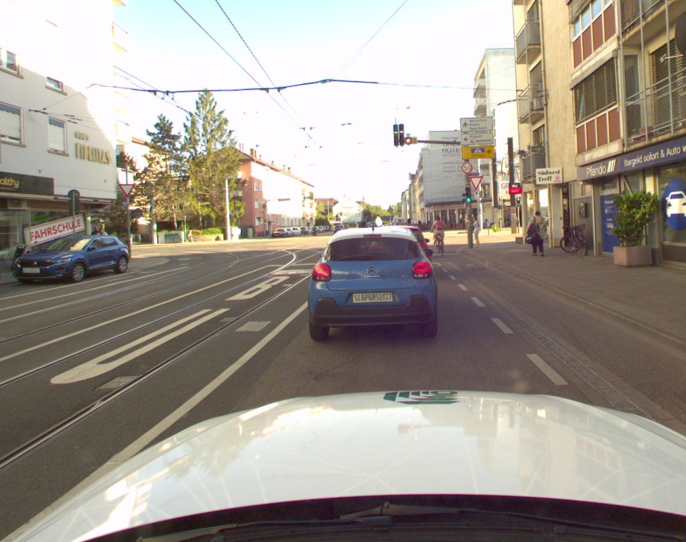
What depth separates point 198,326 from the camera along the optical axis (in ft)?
25.1

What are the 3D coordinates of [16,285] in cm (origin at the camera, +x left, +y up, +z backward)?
(1025, -33, -1662)

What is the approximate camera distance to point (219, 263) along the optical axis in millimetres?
20682

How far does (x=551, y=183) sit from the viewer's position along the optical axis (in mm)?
17073

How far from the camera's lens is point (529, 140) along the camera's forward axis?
65.4 feet

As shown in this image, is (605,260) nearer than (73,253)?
Yes

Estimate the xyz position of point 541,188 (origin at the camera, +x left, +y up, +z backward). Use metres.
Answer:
(-8.97, 3.60, -18.88)

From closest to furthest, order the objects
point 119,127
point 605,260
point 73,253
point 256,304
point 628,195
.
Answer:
point 256,304 → point 628,195 → point 605,260 → point 73,253 → point 119,127

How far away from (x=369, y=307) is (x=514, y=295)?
14.4 ft

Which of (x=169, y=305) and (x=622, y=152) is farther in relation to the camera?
(x=622, y=152)

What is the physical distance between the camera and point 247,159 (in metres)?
71.2

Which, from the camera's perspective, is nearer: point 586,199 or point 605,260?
point 605,260

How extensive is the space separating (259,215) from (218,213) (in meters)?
10.8

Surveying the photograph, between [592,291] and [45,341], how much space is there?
8.80 meters

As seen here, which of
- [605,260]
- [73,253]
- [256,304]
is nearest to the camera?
[256,304]

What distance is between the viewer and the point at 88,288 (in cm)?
1420

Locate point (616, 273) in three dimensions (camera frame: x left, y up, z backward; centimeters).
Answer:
(-620, -9, -943)

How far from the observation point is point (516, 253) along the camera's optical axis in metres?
16.5

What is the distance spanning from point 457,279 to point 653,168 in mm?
5685

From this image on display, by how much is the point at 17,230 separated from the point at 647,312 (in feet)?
80.5

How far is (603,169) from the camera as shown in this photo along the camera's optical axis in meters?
11.8

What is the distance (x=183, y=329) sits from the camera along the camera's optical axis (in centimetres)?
742

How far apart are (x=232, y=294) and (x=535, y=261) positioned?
8765 millimetres
